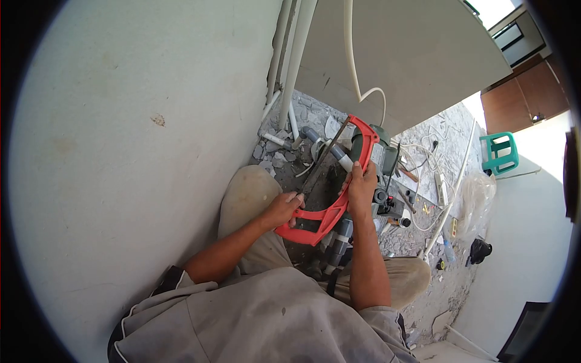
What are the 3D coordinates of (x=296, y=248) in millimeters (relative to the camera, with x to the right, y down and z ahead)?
(14, 329, 788)

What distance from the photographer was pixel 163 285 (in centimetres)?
21.0

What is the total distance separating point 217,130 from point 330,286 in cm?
48.0

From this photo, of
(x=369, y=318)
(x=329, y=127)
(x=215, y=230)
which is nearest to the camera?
(x=369, y=318)

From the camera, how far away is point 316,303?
24.3cm

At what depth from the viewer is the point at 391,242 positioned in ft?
2.801

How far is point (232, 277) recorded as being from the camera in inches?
15.17

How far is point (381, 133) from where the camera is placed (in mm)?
627

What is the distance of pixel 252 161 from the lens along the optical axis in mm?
788

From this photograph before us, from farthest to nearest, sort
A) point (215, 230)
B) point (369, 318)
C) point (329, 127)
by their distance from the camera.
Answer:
1. point (329, 127)
2. point (215, 230)
3. point (369, 318)

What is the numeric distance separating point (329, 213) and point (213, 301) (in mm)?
333

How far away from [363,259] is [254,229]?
0.831 ft

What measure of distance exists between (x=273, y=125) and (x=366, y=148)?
18.51 inches

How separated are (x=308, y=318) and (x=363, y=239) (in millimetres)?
226

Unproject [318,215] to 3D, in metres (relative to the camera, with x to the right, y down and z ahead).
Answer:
(0.064, 0.103, 0.472)

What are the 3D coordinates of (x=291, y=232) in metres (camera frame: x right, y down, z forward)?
(-0.005, 0.155, 0.484)

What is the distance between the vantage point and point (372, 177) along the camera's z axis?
1.355 ft

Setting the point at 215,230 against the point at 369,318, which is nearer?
the point at 369,318

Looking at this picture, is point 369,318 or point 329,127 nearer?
point 369,318

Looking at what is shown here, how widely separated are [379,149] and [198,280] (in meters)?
0.670

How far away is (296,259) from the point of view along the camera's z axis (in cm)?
77.7

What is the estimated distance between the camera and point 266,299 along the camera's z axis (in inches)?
9.39
